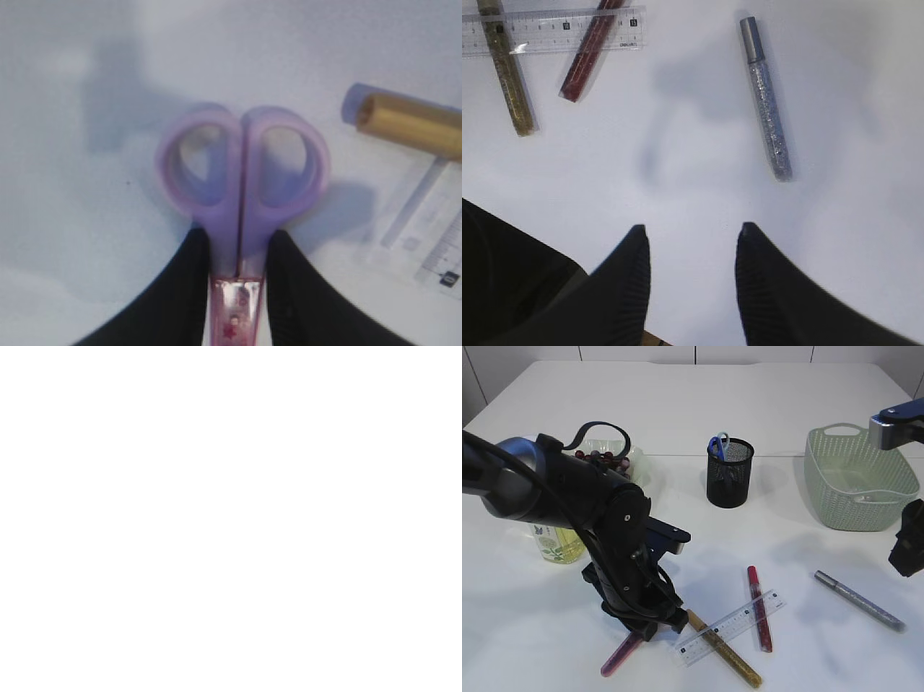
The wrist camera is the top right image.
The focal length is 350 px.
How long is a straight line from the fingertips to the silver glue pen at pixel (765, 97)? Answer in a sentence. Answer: The distance from the fingertips to the silver glue pen at pixel (765, 97) is 7.0 inches.
